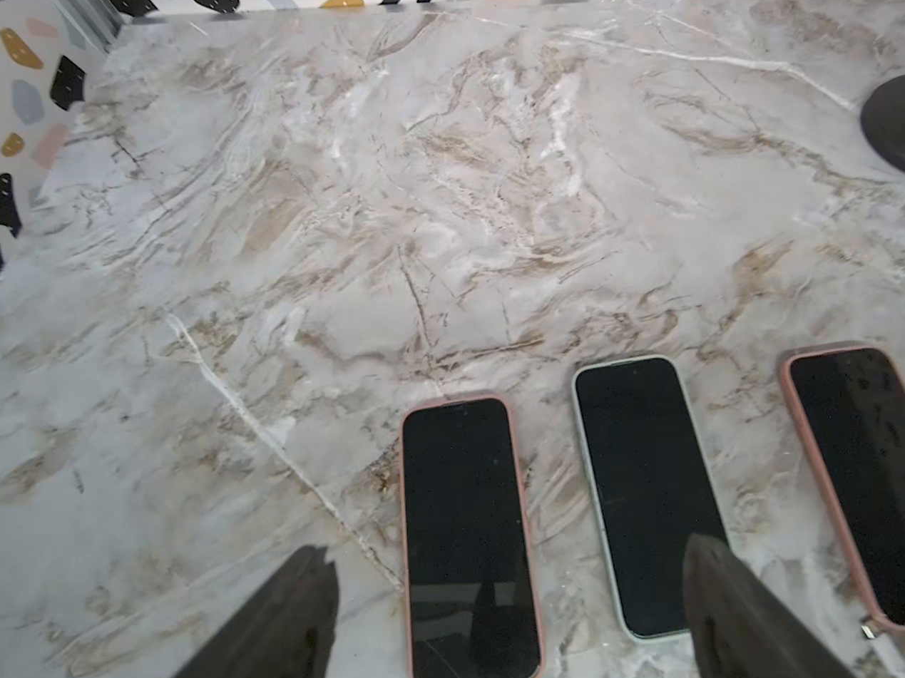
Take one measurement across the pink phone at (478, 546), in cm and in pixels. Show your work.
Physical size ≈ 7.1 cm
Endpoints: (404, 553), (529, 542)
Apparent size = √((529 - 404)² + (553 - 542)²) = 125 px
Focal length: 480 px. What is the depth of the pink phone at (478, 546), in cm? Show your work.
Depth = focal length · physical size / apparent size = 480 · 7.1 / 125 = 27.3 cm
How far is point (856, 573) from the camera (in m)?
0.269
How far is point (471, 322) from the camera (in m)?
0.350
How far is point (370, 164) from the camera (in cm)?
41.7
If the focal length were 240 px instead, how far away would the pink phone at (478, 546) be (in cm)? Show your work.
Depth = focal length · physical size / apparent size = 240 · 7.1 / 125 = 13.6 cm
